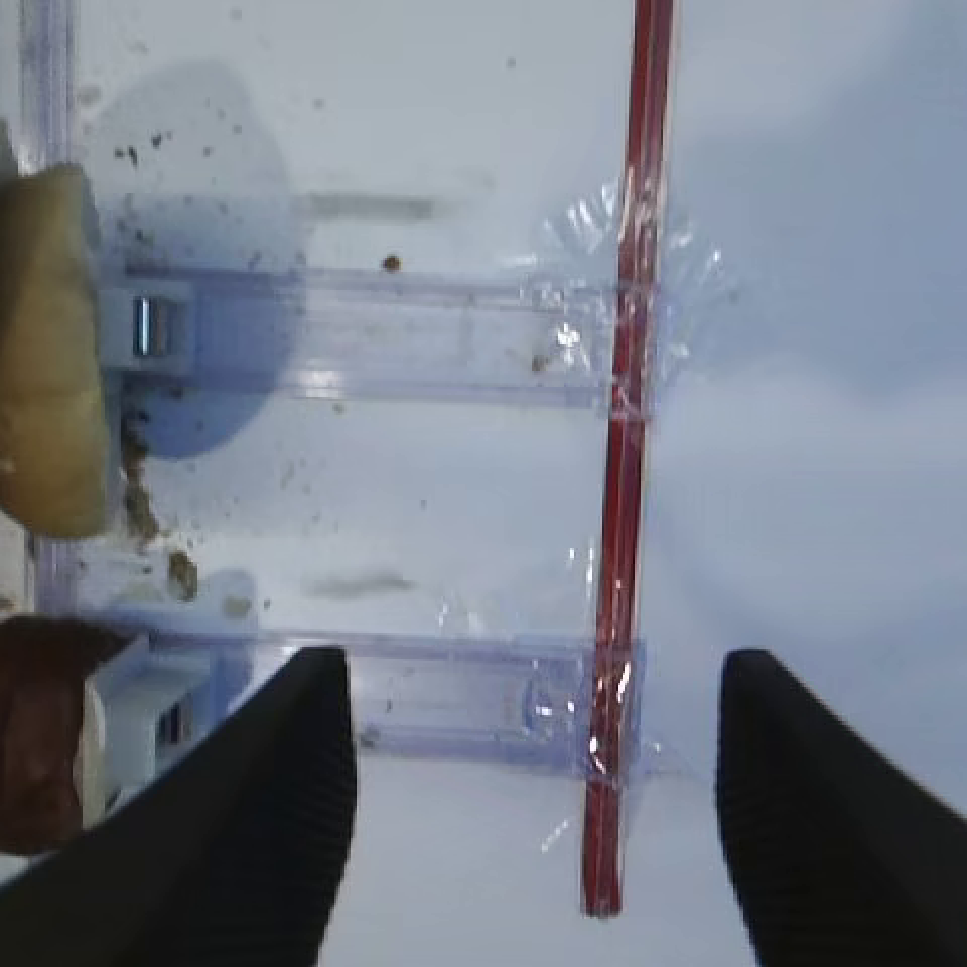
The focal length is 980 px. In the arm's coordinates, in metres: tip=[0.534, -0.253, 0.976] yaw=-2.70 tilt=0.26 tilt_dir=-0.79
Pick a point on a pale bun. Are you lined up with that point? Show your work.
Pale bun: pixel (29, 287)
Going straight down, the gripper lands at: (582, 490)
Error right in the image ≈ -0.106 m
Error up in the image ≈ 0.054 m
Image right, in the arm's axes = (cos(yaw), sin(yaw)) = (cos(-2.70), sin(-2.70)) = (-0.904, -0.427)
Image up, in the arm's axes = (-sin(yaw), cos(yaw)) = (0.427, -0.904)
Move = error right × image right + error up × image up = -0.106 × (-0.904, -0.427) + 0.054 × (0.427, -0.904) = (0.119, -0.004) m
Goal = tip + move = (0.534, -0.253) + (0.119, -0.004) = (0.653, -0.257) m
Distance to move = √(0.119² + (-0.004)²) = 0.119 m
Lined up (within 0.02 m)? 0.119 ≥ 0.02, so no
